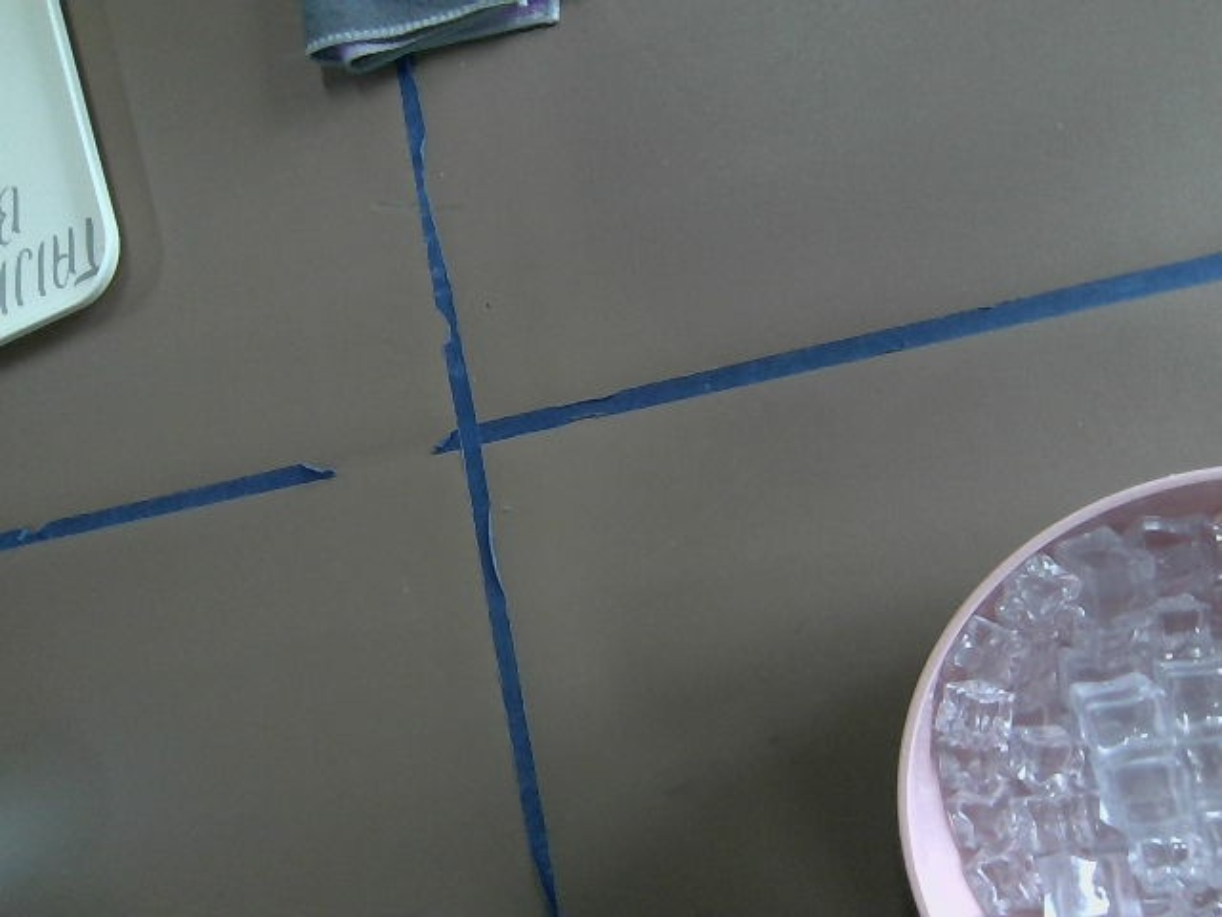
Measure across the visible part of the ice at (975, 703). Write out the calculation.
Physical span ~ 2.4 cm
Edges: (970, 745), (979, 681)
Span in pixels = sqrt((979 - 970)**2 + (745 - 681)**2) = 65 px
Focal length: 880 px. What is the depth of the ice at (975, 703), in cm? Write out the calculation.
Depth = focal length * physical span / span in pixels = 880 * 2.4 / 65 = 32.5 cm
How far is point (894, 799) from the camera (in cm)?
36.3
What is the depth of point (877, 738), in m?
0.365
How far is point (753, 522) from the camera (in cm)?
37.9
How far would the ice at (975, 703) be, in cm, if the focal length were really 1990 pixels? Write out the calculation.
Depth = focal length * physical span / span in pixels = 1990 * 2.4 / 65 = 73.5 cm
